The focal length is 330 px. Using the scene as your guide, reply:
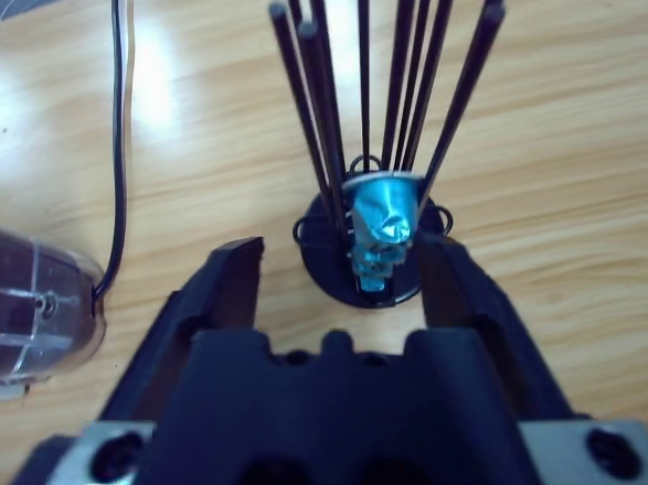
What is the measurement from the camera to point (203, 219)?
280 mm

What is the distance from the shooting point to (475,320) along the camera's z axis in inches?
2.97

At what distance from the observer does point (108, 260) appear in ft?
0.903

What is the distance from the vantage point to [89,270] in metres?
0.265

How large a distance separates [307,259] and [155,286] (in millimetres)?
126

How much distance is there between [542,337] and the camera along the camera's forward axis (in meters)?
0.222

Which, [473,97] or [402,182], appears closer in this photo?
[402,182]

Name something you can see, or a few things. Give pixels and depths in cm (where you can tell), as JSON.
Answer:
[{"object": "blue capsule", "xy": [383, 225], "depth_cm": 11.9}, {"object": "black wire capsule stand", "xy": [362, 144]}]

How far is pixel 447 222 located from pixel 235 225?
170 millimetres

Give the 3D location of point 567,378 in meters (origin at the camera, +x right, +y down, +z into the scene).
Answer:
(0.167, 0.093, 0.212)

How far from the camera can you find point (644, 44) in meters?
0.283

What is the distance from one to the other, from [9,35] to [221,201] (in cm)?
35.3

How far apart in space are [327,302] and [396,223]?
0.464 feet

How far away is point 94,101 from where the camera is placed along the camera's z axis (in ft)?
1.086

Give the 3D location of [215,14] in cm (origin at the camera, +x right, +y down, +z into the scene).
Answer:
(-11.0, -23.2, 34.7)

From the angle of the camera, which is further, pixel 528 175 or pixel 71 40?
pixel 71 40

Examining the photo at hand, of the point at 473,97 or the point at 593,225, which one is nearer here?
the point at 593,225

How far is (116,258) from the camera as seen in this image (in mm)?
276
